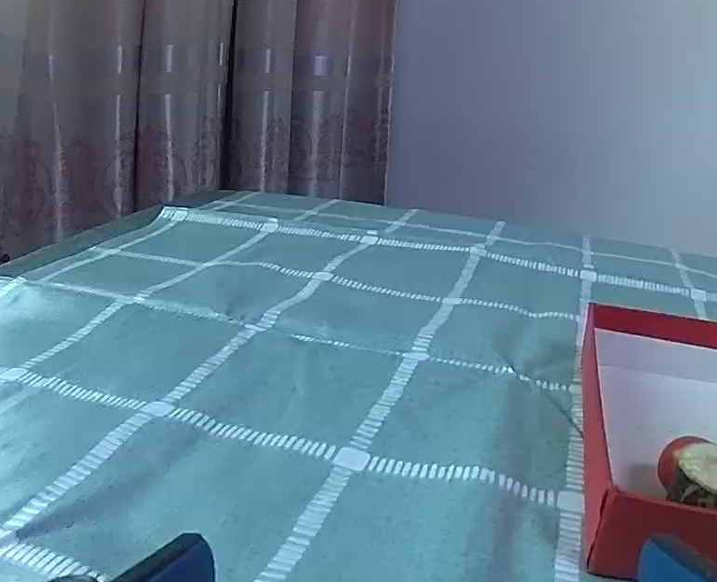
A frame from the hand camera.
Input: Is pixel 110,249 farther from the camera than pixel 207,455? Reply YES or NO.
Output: YES.
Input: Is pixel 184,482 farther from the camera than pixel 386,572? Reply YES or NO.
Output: YES.
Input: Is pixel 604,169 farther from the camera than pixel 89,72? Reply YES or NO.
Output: YES.
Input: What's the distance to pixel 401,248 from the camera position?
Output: 22.3 in.
